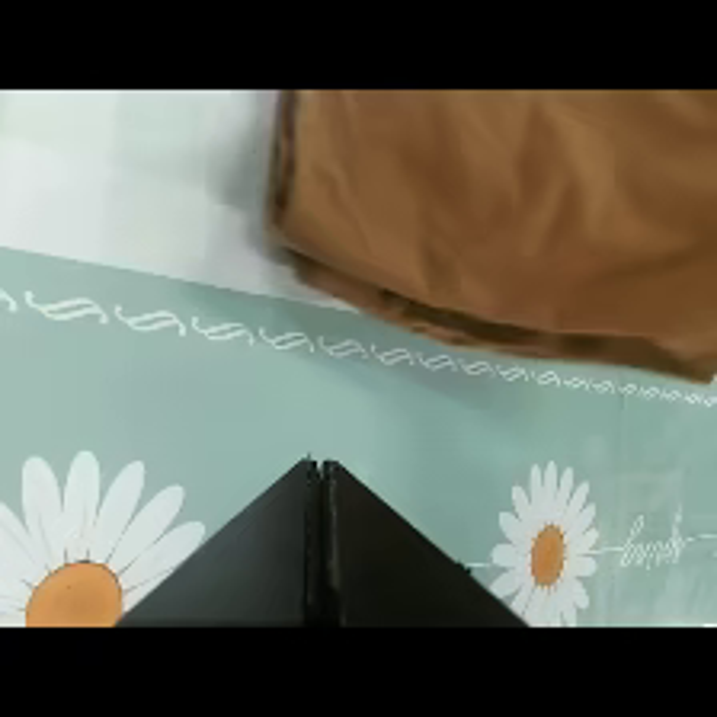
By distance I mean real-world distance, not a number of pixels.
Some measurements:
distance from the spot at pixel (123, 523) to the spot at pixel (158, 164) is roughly 6 in
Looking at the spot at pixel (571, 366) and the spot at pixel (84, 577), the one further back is the spot at pixel (571, 366).
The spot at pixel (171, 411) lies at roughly 12 in from the camera.
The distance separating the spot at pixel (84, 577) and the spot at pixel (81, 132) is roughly 7 in.
